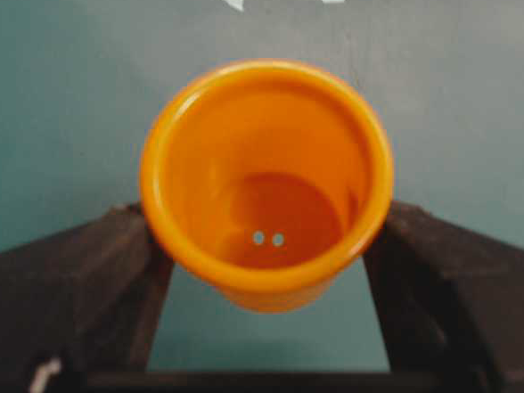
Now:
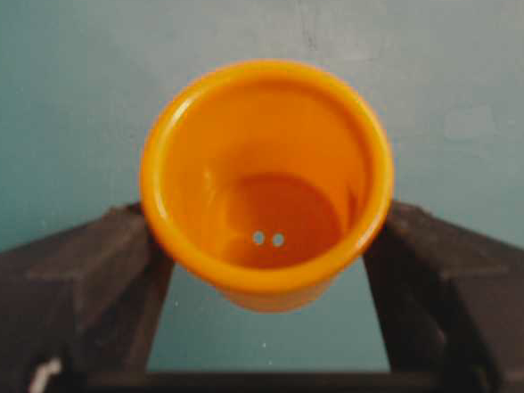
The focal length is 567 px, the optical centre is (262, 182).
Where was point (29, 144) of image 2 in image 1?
[34, 191]
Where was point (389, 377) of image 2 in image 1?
on the gripper
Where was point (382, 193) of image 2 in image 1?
moved
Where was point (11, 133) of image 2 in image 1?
[14, 175]
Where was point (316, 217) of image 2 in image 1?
moved
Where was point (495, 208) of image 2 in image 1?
out of view
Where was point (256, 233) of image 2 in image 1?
moved
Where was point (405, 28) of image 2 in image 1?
[468, 73]
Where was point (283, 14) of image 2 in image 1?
[328, 48]
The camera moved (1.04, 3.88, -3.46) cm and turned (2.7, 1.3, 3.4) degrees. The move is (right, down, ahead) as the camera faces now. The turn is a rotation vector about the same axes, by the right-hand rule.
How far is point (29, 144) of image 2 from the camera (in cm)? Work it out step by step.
In image 1: (34, 191)
Lens distortion: small
With the camera's turn undone = (34, 191) rotated by (-2.7, -1.3, -3.4) degrees = (20, 232)
Disparity in y = 232 - 144 = 88 px
Pixels from centre = 232 - 182 = 50 px
Depth = (focal length * move down - pixels from centre * move ahead) / disparity = (567 * 3.88 - 50 * (-3.46)) / 88 = (2199.96 - (-173)) / 88 = 2372.96 / 88 = 27.0 cm
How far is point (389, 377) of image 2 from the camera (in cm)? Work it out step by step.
In image 1: it moves with the camera, so can't triangulate
Estimated depth: about 7.8 cm
